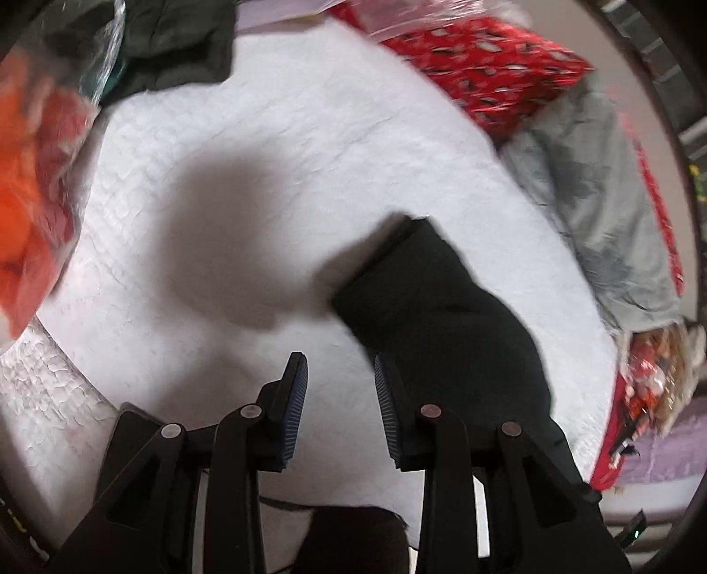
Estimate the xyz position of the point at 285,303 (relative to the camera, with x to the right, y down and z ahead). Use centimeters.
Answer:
(-3.7, 0.9, 17.7)

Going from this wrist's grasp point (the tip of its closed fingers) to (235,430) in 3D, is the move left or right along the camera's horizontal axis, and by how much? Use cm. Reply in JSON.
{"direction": "left", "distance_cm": 2.9}

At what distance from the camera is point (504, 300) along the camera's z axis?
267 millimetres

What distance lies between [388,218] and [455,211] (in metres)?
0.094

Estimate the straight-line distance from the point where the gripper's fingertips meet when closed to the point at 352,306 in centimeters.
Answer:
6.5

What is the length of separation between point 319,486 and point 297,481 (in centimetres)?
1.7

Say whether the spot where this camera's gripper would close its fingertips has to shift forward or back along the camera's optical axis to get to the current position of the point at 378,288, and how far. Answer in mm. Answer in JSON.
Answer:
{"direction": "forward", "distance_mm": 64}

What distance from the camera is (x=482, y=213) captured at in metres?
0.287

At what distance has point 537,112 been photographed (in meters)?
0.292

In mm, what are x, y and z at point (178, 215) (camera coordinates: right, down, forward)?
(-114, -52, 161)

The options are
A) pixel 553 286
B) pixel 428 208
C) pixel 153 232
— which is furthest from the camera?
pixel 553 286

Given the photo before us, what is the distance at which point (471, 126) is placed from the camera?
0.369m

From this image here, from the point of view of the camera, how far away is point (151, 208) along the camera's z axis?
0.153 metres

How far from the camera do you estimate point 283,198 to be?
0.192 m

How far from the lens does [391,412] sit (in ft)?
0.270

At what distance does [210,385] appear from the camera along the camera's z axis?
0.493 ft

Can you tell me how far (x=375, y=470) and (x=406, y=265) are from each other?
161 mm

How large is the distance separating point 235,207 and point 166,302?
8.1 cm

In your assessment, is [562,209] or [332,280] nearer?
[332,280]

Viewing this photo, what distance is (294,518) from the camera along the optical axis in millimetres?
149

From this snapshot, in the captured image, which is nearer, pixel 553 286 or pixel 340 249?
pixel 340 249

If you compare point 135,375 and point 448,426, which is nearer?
point 448,426

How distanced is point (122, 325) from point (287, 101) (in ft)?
0.793

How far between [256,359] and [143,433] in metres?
0.094

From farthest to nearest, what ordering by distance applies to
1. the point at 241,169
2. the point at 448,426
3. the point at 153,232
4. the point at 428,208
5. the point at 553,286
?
the point at 553,286 → the point at 428,208 → the point at 241,169 → the point at 153,232 → the point at 448,426

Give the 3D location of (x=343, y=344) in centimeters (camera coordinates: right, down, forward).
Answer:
(0.1, 3.7, 18.6)

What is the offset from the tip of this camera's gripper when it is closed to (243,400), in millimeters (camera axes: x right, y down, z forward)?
(-63, 36, 25)
